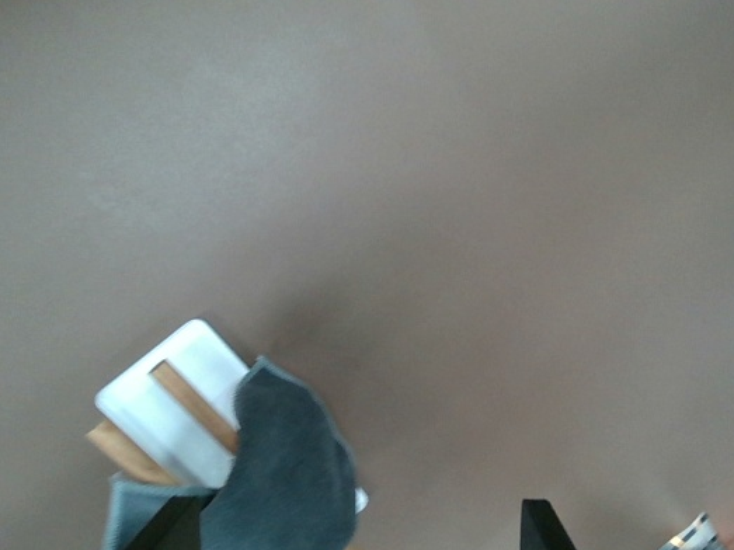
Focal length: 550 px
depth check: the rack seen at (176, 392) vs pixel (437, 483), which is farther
Pixel (437, 483)
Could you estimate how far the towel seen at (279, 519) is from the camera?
13.5 in
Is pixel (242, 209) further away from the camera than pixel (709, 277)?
No
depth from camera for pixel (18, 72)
16.1 in
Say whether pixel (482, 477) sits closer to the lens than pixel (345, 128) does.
No
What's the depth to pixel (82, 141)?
16.7 in
